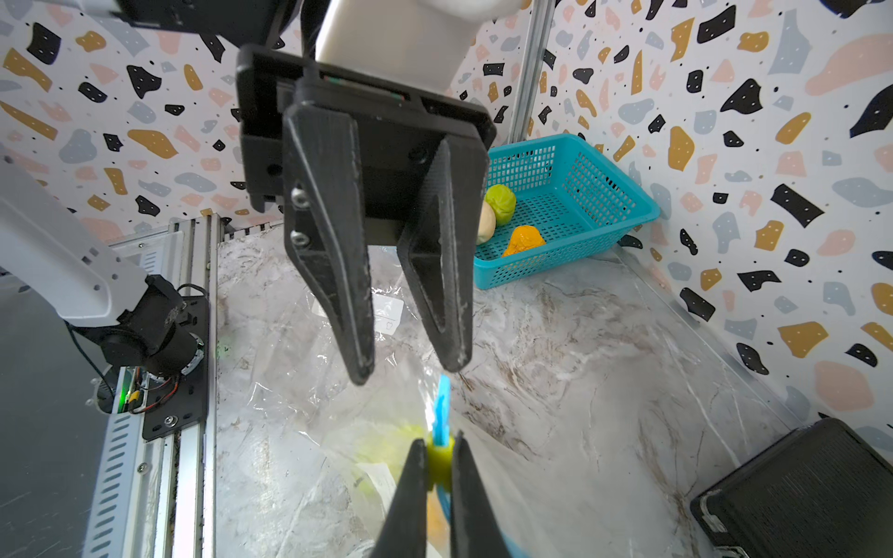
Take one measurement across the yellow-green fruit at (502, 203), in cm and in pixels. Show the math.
True size ≈ 6.9 cm
Edge pixels: (494, 185), (510, 219)
Size in pixels = sqrt((510 - 494)^2 + (219 - 185)^2) = 38 px
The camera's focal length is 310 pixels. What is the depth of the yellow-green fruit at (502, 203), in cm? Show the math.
Depth = focal length * true size / size in pixels = 310 * 6.9 / 38 = 56.3 cm
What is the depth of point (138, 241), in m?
0.60
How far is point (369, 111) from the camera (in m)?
0.11
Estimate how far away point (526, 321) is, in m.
0.51
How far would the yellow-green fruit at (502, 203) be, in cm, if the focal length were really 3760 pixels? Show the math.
Depth = focal length * true size / size in pixels = 3760 * 6.9 / 38 = 682.7 cm
